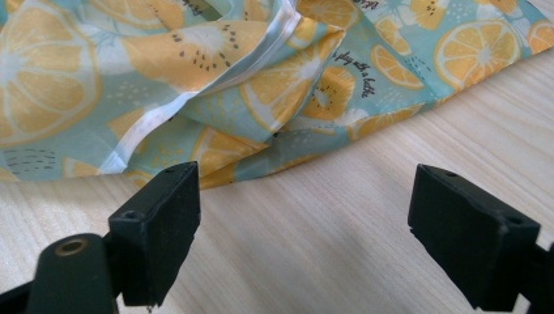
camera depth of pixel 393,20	18 cm
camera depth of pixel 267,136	12 cm
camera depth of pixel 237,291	12 cm
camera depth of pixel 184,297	12 cm
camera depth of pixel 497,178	14 cm
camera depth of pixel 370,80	16 cm
